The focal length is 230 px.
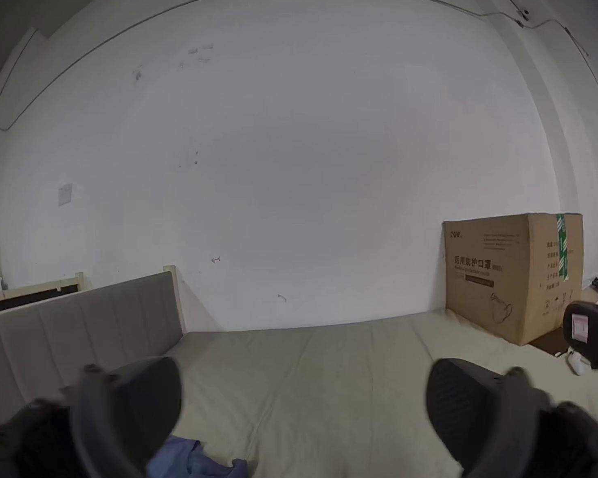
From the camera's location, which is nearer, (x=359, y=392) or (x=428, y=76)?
(x=359, y=392)

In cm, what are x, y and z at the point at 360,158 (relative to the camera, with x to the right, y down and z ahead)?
(32.1, -42.7, 115.4)

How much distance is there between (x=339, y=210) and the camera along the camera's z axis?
115.5cm

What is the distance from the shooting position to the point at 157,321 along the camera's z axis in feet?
2.95

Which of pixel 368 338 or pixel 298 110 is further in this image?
pixel 298 110

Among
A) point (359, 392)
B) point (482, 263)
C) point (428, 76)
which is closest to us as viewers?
point (359, 392)

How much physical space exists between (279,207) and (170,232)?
623 mm

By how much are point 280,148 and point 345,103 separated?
46.2cm

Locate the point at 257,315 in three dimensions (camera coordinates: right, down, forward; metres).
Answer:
(-0.218, 0.400, 1.154)

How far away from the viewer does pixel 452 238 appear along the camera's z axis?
106.2 centimetres

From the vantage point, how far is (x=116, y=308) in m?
0.65

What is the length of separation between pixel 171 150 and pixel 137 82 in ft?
2.53

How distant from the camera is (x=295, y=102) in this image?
1.16m

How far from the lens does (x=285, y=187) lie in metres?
1.16

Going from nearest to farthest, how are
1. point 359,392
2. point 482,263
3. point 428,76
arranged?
point 359,392
point 482,263
point 428,76

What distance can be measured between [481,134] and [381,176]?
2.828 feet

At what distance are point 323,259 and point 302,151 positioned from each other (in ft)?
1.89

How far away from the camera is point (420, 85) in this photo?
3.738 ft

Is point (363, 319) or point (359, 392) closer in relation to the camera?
point (359, 392)

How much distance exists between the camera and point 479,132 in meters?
1.13

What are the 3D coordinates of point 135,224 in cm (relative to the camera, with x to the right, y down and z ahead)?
(-97.0, -9.6, 116.0)

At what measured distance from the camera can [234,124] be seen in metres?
1.16
